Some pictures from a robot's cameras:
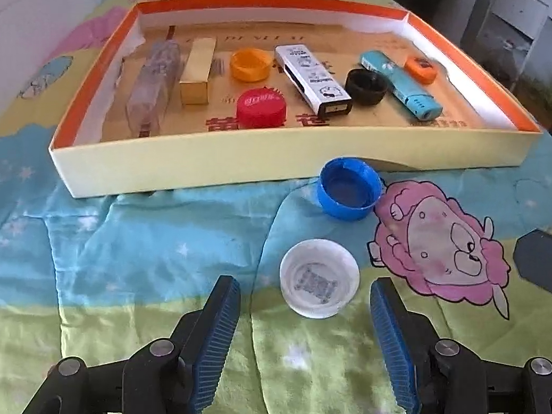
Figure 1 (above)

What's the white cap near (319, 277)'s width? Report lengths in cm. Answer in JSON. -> {"value_cm": 3.1}
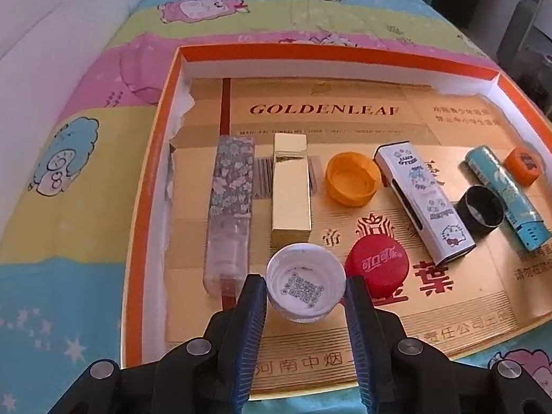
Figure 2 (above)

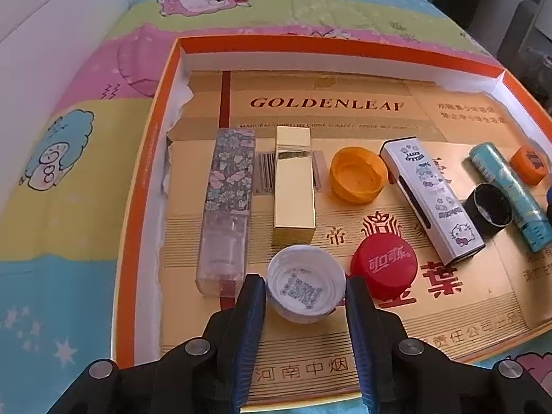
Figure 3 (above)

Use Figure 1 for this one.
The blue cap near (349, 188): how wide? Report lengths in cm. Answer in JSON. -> {"value_cm": 3.0}
